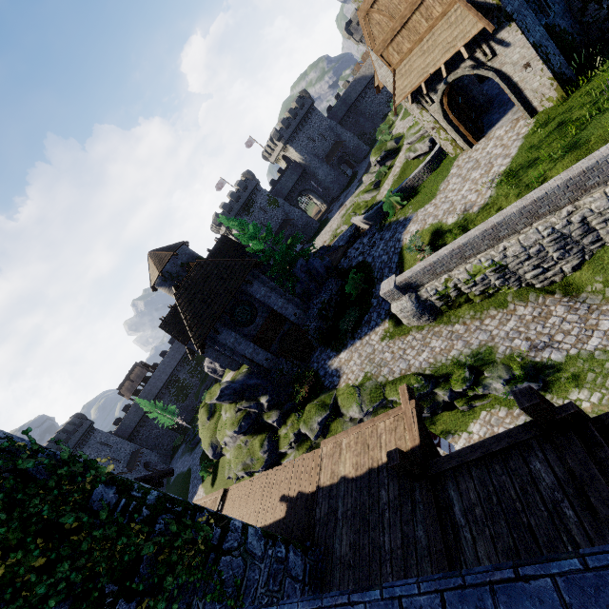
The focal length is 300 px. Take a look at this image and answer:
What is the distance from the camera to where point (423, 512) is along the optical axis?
6559 mm

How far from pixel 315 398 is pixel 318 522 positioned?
1077 cm

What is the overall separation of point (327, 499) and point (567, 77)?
61.6ft

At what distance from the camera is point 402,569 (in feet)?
20.6

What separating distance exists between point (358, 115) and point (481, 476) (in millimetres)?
72758

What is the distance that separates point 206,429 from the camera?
27.5 m

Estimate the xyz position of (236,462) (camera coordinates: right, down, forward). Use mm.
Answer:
(-4884, 11374, 21859)

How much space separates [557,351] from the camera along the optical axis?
38.0ft

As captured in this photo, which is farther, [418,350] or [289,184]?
[289,184]

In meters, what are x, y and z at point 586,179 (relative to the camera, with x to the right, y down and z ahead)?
(9.73, -4.31, 10.50)

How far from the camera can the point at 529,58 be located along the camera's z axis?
1238cm

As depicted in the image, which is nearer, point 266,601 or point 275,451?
point 266,601

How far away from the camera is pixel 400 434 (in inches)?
325

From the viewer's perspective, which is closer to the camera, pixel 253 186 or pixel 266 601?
pixel 266 601

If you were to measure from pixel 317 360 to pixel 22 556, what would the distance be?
700 inches

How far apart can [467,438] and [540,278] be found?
7460 mm

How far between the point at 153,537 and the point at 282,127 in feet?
212

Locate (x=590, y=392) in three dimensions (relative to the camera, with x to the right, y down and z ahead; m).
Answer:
(9.75, 3.00, 10.38)

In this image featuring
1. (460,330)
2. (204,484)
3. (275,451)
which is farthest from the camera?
(204,484)

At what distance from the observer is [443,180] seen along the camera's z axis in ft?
59.1

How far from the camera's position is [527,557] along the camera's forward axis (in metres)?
4.91

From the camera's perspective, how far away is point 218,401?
21.0 metres

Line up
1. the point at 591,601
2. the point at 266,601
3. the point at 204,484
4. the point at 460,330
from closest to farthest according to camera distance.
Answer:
1. the point at 591,601
2. the point at 266,601
3. the point at 460,330
4. the point at 204,484
